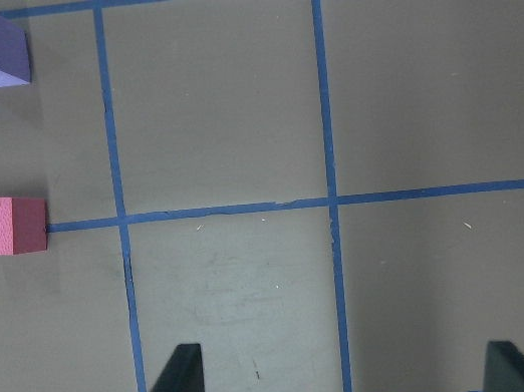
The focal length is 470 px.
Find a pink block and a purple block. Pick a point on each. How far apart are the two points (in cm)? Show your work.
Pink block: pixel (11, 227), depth ~ 47.5 cm
Purple block: pixel (1, 49), depth ~ 47.4 cm
Offset in the image plane ~ 18.1 cm
Depth offset = 47.5 - 47.4 = 0.1 cm
Total distance = sqrt(offset in the image plane**2 + depth offset**2) = sqrt(18.1**2 + 0.1**2) = 18.1 cm
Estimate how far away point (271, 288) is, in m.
0.533
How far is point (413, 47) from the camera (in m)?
0.505
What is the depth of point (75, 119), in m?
0.522
